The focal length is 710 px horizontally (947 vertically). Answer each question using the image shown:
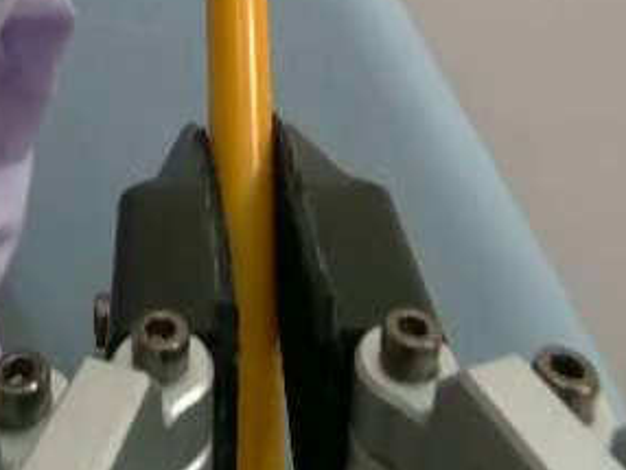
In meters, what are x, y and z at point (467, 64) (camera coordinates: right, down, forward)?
(0.138, -0.120, 0.693)

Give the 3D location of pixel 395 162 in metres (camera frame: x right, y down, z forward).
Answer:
(0.059, -0.041, 0.556)

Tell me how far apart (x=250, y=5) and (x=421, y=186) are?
42.9 centimetres

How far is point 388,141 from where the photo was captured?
1.826ft

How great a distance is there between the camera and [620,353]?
693mm

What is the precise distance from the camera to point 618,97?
67.9 centimetres

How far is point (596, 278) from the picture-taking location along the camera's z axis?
0.692 meters

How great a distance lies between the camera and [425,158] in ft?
1.824

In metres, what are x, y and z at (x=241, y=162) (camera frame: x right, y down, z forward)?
(-0.013, -0.010, 0.127)

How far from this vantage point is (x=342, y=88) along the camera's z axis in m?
0.559

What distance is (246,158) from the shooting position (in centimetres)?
12.8

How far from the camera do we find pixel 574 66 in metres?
0.681

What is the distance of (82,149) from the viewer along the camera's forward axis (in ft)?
1.898
